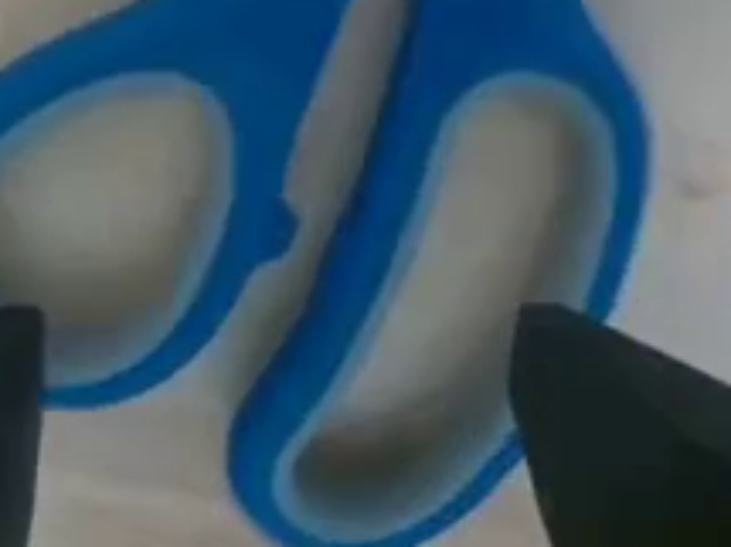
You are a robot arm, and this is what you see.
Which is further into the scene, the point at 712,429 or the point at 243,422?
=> The point at 243,422
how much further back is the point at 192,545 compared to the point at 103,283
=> 2.0 centimetres
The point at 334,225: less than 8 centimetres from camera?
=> No
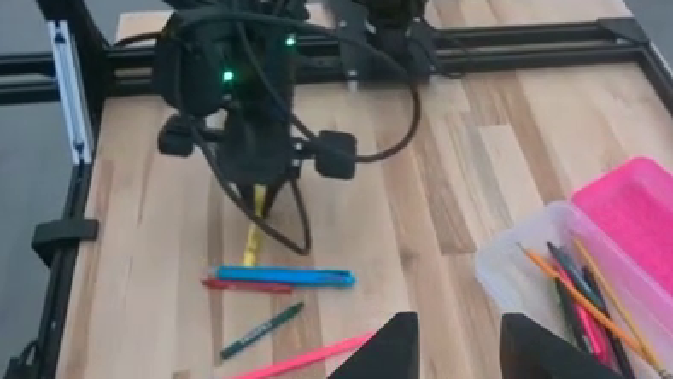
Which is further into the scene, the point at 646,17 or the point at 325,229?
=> The point at 646,17
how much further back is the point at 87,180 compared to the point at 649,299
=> 15.6 centimetres
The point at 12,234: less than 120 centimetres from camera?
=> No
